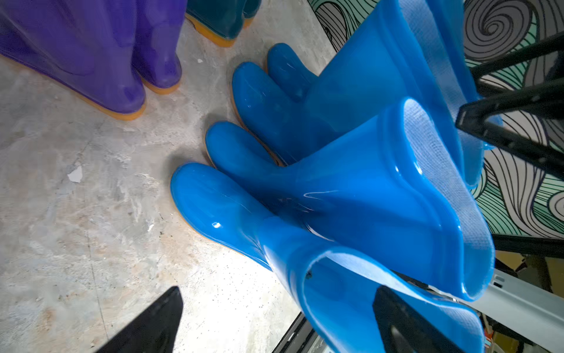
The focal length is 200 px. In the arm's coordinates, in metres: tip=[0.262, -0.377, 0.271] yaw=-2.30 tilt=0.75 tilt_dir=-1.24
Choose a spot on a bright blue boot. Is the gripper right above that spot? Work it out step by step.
Bright blue boot: at (396, 68)
Going straight down, the gripper lands at: (216, 240)
Offset right in the picture ≈ 0.103 m
Offset up in the picture ≈ 0.143 m
Picture right, in the arm's axes = (cos(yaw), sin(yaw)) = (cos(-2.30), sin(-2.30)) = (-0.666, -0.746)
Picture up, in the arm's axes = (-sin(yaw), cos(yaw)) = (0.746, -0.666)
Move = offset right × picture right + offset up × picture up = 0.103 × (-0.666, -0.746) + 0.143 × (0.746, -0.666) = (0.038, -0.172) m
New position = tip + move = (0.262, -0.377) + (0.038, -0.172) = (0.300, -0.549) m
Length of the move = √(0.038² + (-0.172)²) = 0.176 m
Lined up (within 0.02 m)? 0.176 ≥ 0.02, so no
